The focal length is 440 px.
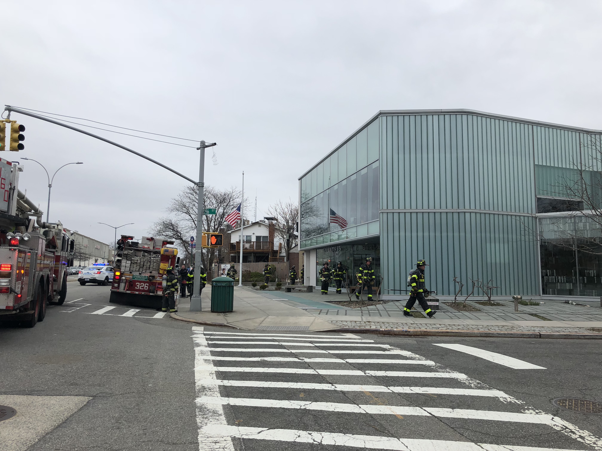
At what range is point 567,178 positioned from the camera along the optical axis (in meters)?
21.4

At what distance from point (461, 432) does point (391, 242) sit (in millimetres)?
15117

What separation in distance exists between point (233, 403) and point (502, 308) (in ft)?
45.3

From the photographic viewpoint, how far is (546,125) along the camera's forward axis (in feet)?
69.7

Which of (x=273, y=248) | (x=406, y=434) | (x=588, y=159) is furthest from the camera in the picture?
(x=273, y=248)

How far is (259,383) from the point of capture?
20.5 feet

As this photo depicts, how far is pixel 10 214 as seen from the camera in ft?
31.4

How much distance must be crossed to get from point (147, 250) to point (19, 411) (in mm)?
13529

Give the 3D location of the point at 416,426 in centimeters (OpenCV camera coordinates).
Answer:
(121, 211, 463)

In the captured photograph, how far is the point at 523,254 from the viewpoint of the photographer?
20.0m

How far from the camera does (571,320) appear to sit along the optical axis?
13867 mm

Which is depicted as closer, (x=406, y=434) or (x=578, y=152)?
(x=406, y=434)

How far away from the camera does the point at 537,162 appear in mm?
21109

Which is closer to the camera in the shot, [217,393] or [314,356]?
[217,393]

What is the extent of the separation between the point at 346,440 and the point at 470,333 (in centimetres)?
847

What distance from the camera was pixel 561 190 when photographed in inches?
840

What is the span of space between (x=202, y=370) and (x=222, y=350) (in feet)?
6.01

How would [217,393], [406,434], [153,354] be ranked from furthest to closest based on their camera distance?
[153,354]
[217,393]
[406,434]

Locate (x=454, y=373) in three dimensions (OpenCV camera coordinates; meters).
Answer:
(2.43, 2.35, 6.98)

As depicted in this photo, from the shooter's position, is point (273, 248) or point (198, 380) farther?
point (273, 248)

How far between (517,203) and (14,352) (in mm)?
19860

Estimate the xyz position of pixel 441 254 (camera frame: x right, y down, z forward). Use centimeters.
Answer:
(605, 126, 1903)

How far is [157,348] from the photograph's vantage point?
8781 millimetres
